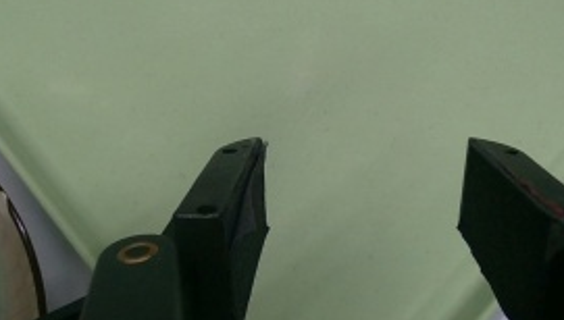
Looking at this photo, what's the depth of pixel x=44, y=156 in inches? Tell me briefly.
Close to 6.5 in.
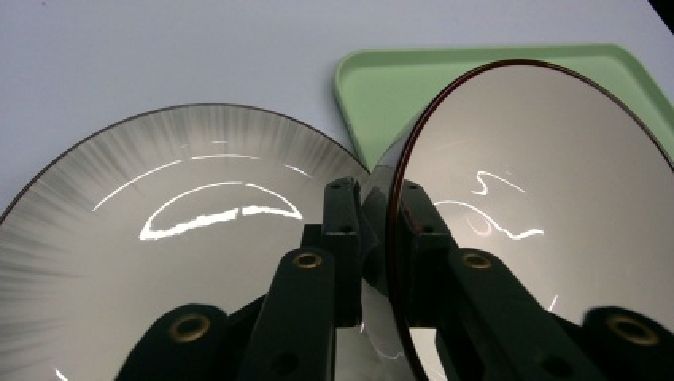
Looking at this photo, what's the depth of pixel x=175, y=62 in inches? Tell me briefly.
Close to 8.6 in.
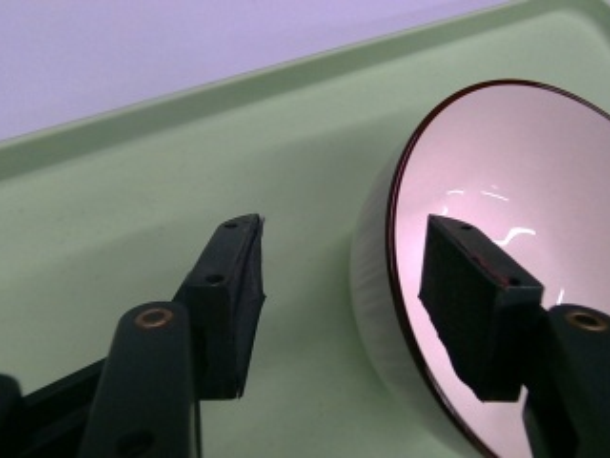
Looking at this photo, what's the depth of pixel x=298, y=220 in inches? Tell me briefly.
Close to 6.4 in.
